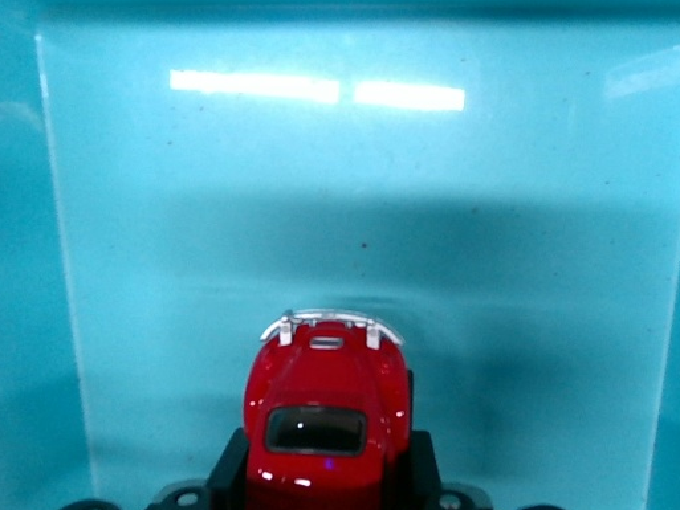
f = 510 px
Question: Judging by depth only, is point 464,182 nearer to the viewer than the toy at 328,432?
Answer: no

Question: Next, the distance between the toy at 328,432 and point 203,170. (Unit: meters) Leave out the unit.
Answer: 0.104

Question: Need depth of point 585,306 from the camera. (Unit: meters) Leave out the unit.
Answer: 0.181

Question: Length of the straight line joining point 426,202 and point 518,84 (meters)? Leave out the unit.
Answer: 0.049

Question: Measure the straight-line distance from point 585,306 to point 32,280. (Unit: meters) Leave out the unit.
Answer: 0.192

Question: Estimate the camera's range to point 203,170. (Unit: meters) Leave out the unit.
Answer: 0.183

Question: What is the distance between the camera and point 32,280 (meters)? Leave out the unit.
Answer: 0.176

